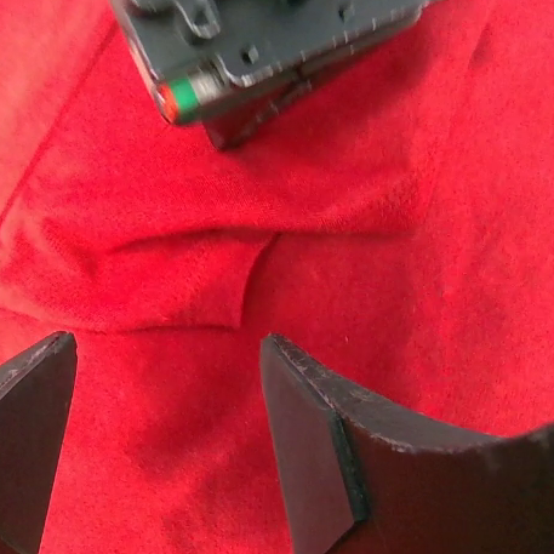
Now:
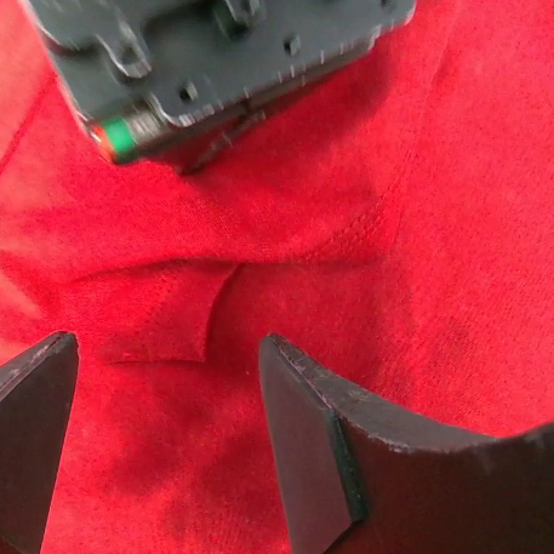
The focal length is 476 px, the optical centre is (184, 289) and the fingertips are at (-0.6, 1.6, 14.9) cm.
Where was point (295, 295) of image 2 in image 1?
[328, 265]
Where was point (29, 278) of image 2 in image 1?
[73, 245]
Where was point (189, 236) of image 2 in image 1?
[228, 207]
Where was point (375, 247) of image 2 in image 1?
[408, 219]
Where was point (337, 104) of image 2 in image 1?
[377, 80]
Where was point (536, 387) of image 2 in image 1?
out of view
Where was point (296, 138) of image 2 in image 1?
[336, 112]
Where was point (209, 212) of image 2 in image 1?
[247, 183]
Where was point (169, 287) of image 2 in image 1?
[207, 256]
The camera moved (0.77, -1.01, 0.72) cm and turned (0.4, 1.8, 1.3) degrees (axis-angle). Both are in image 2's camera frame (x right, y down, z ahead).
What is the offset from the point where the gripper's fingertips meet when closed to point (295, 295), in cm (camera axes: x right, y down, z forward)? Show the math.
Match in image 1: (328, 265)
Lens distortion: small
Without the rotation = (328, 265) rotated by (-0.4, -1.8, -1.3) degrees = (311, 265)
Disparity in y = 265 - 295 = -30 px
Pixels from centre = 265 - 289 = -24 px
Depth = (focal length · move down - pixels from centre · move ahead) / disparity = (476 · (-1.01) - (-24) · 0.72) / (-30) = (-480.76 - (-17.28)) / (-30) = -463.48 / (-30) = 15.4 cm
Right of the camera = (x - centre x) · depth / focal length = (295 - 184) · 15.4 / 476 = 3.6 cm
Down from the camera = (y - centre y) · depth / focal length = (295 - 289) · 15.4 / 476 = 0.2 cm
Offset = (right, down, depth) - fingertips = (3.6, 0.2, 15.4) - (-0.6, 1.6, 14.9) = (4.2, -1.4, 0.5) cm
Would the fingertips close on that exact spot? maybe
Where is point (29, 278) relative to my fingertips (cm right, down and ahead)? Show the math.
Match in image 1: (73, 245)
Lens distortion: small
Without the rotation = (73, 245) rotated by (-0.4, -1.8, -1.3) degrees = (56, 251)
Disparity in x = 56 - 29 = 27 px
Pixels from centre = 56 - 184 = -128 px
Depth = (focal length · move right - pixels from centre · move ahead) / disparity = (476 · 0.77 - (-128) · 0.72) / 27 = (366.52 - (-92.16)) / 27 = 458.68 / 27 = 17.0 cm
Right of the camera = (x - centre x) · depth / focal length = (29 - 184) · 17.0 / 476 = -5.5 cm
Down from the camera = (y - centre y) · depth / focal length = (278 - 289) · 17.0 / 476 = -0.4 cm
Offset = (right, down, depth) - fingertips = (-5.5, -0.4, 17.0) - (-0.6, 1.6, 14.9) = (-4.9, -2.0, 2.1) cm
Would the fingertips close on that exact spot? no
